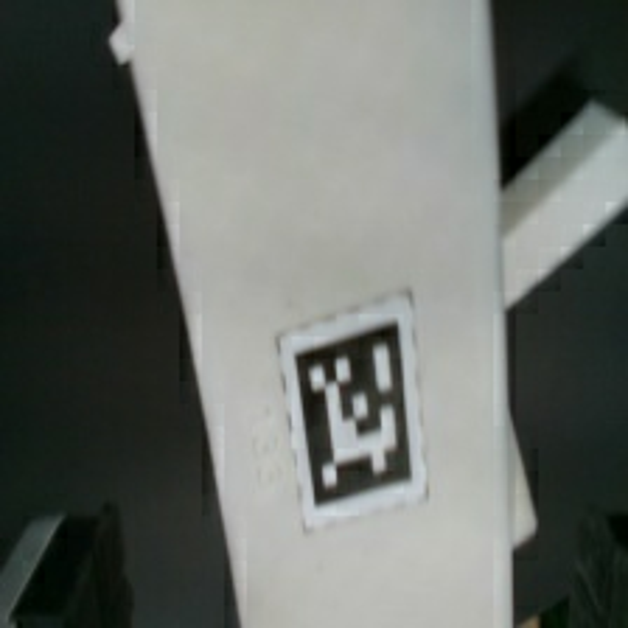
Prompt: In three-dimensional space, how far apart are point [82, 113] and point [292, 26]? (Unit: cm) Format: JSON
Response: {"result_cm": 21.1}

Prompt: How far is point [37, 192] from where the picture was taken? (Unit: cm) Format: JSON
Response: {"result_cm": 24.7}

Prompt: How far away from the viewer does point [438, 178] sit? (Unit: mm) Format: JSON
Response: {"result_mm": 73}

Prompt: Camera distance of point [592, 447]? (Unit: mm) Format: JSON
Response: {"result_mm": 275}

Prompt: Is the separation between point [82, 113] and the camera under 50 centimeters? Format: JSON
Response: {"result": true}

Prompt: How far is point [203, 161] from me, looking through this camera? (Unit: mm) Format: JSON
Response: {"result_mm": 72}

